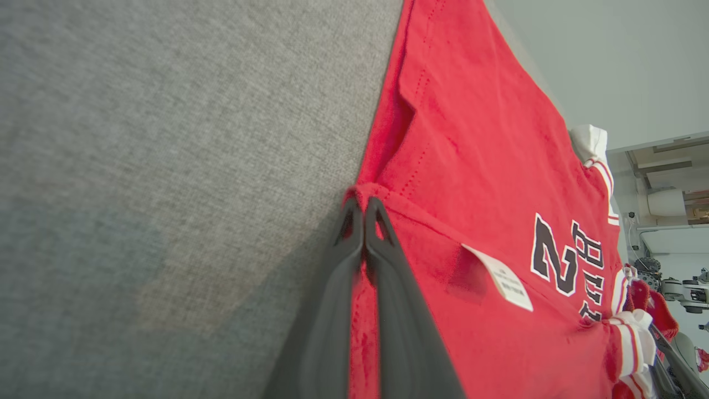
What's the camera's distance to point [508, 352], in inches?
It's 5.7 inches away.
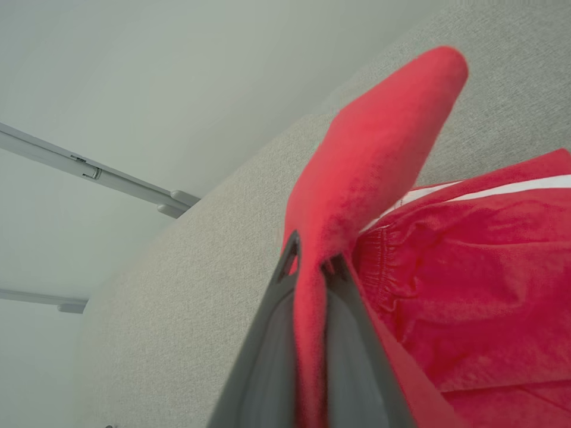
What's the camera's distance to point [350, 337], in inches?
It's 2.5 inches away.
